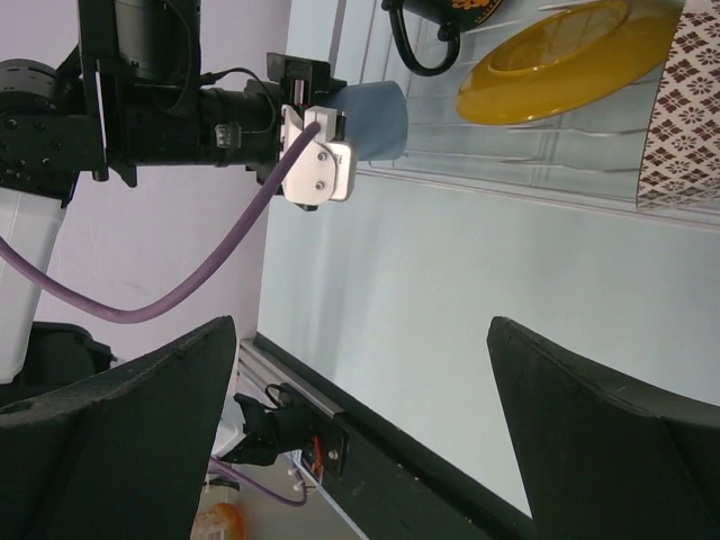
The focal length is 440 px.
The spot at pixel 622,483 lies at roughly 7 centimeters from the camera.
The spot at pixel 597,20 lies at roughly 27 centimeters from the camera.
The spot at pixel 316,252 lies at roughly 70 centimeters from the camera.
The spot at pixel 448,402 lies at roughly 47 centimeters from the camera.
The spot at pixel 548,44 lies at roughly 29 centimeters from the camera.
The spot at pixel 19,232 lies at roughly 30 centimeters from the camera.
